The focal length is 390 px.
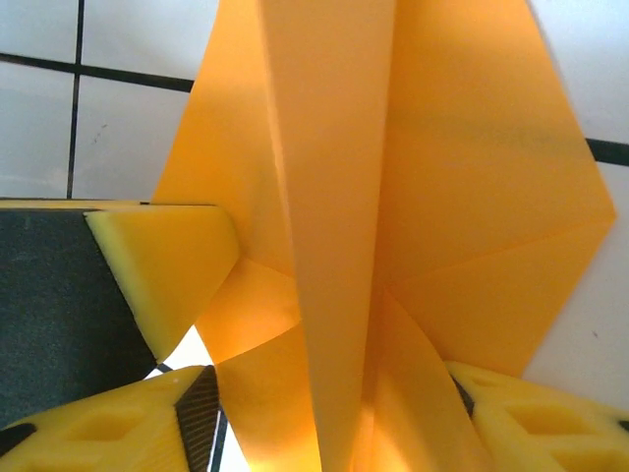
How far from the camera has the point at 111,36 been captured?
14.0 cm

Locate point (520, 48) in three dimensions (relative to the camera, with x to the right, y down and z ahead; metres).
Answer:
(0.041, -0.038, 0.076)

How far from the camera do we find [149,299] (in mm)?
81

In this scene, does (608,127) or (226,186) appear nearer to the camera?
(608,127)

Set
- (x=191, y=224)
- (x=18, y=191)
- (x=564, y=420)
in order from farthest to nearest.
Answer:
(x=18, y=191) > (x=191, y=224) > (x=564, y=420)

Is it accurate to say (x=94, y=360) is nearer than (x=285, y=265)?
Yes

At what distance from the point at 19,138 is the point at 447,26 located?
7.63 inches

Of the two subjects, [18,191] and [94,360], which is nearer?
[94,360]

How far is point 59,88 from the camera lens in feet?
0.524

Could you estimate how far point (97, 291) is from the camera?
76 mm

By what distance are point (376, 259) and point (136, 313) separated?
0.054m

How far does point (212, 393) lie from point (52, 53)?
0.518 feet

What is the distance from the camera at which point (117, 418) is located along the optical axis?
6.7 cm

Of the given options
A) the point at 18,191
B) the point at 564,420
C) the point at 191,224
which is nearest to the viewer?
the point at 564,420

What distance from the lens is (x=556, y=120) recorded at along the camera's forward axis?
7.5cm

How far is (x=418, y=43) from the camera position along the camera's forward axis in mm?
81

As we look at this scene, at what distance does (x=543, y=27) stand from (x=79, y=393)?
4.66 inches

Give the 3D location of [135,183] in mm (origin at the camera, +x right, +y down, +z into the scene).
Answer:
(-66, -21, 142)

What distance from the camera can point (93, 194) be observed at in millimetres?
155

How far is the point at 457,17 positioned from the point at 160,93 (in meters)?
0.097

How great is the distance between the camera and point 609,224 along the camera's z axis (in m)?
0.074

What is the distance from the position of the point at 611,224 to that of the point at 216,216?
3.49 inches

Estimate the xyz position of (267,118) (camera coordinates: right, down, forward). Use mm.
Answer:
(-12, -31, 98)
